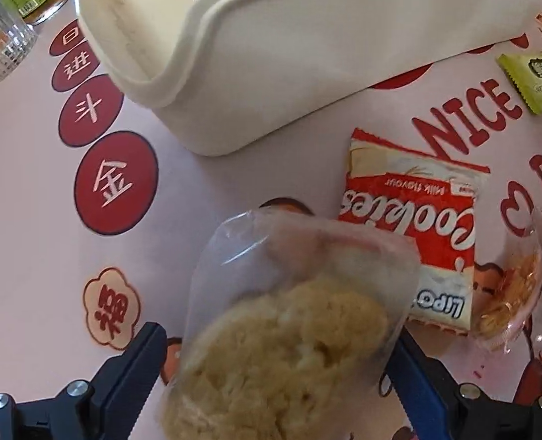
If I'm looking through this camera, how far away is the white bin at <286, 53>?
0.093 m.
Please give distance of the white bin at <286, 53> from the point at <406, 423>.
0.152 m.
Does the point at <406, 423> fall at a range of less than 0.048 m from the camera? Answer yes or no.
No.
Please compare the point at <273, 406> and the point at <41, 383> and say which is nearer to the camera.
The point at <273, 406>.
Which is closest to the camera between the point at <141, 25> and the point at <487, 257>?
The point at <487, 257>.
